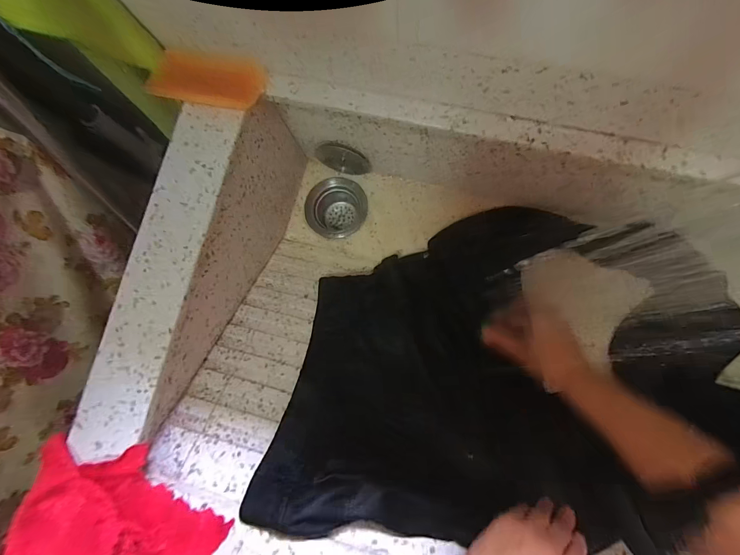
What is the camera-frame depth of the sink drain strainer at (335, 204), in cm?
62.1
